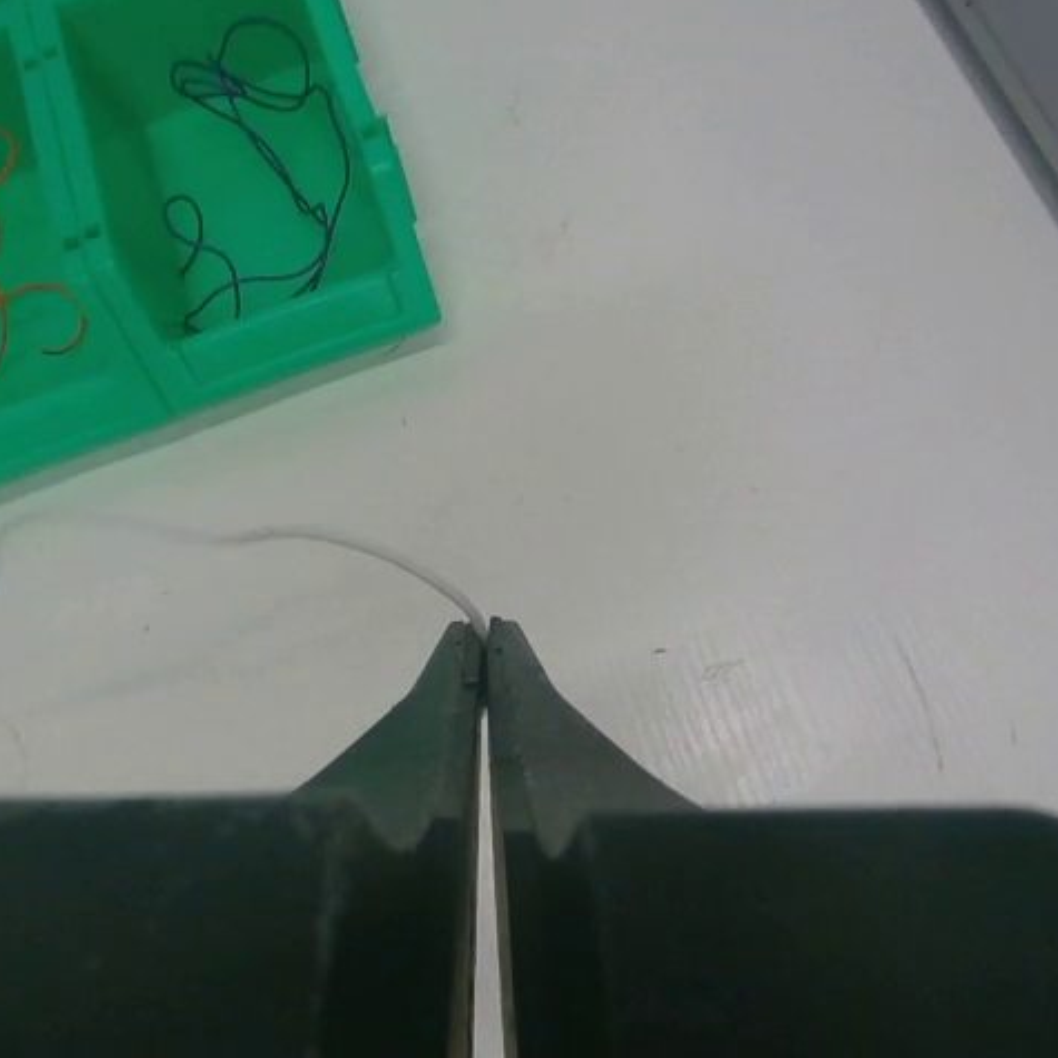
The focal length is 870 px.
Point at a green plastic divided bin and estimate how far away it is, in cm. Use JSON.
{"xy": [139, 143], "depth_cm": 40.6}
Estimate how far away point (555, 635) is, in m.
0.34
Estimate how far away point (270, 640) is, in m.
0.36
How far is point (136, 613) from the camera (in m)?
0.37
